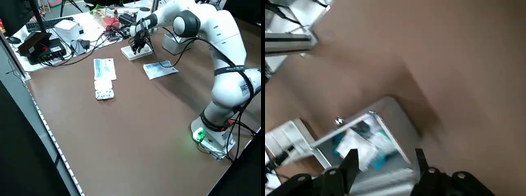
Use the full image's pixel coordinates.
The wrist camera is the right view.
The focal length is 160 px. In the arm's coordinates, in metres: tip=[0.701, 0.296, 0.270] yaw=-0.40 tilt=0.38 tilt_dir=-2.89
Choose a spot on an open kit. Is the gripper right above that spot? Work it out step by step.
Open kit: at (366, 143)
Spot straight below the gripper: (425, 85)
Error right in the picture ≈ -0.139 m
Error up in the picture ≈ -0.150 m
Picture right, in the arm's axes = (cos(yaw), sin(yaw)) = (cos(-0.40), sin(-0.40)) = (0.921, -0.389)
Picture up, in the arm's axes = (-sin(yaw), cos(yaw)) = (0.389, 0.921)
Move = error right × picture right + error up × picture up = -0.139 × (0.921, -0.389) + (-0.150) × (0.389, 0.921) = (-0.186, -0.084) m
Target = tip + move = (0.701, 0.296) + (-0.186, -0.084) = (0.515, 0.212) m
Distance to move = √((-0.186)² + (-0.084)²) = 0.204 m
Lined up (within 0.02 m)? 0.204 ≥ 0.02, so no
